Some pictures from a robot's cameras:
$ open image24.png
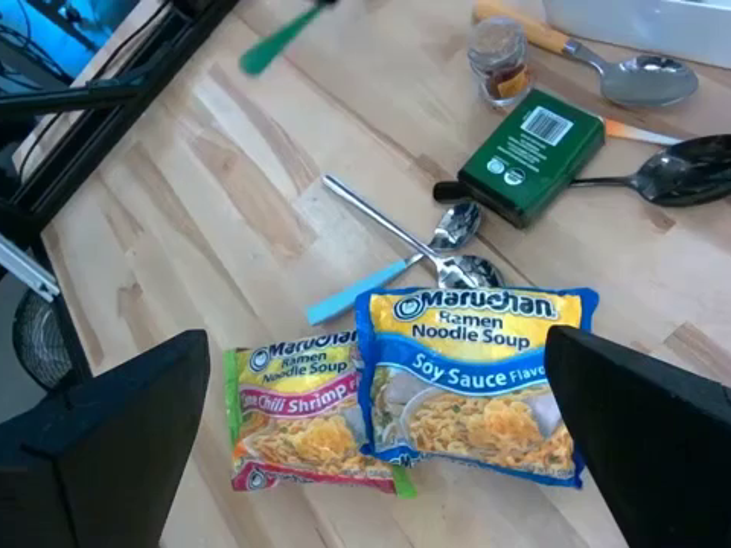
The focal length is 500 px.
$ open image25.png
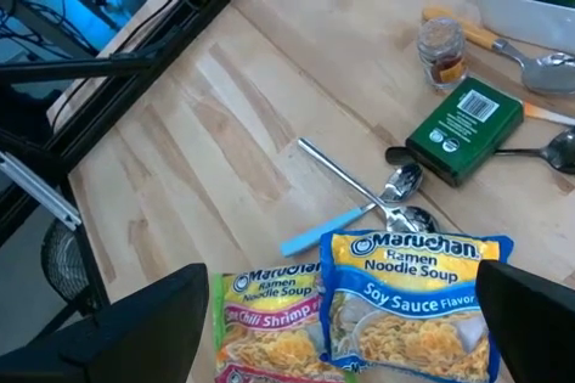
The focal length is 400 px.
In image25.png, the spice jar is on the right.
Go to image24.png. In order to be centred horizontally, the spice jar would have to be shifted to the left.
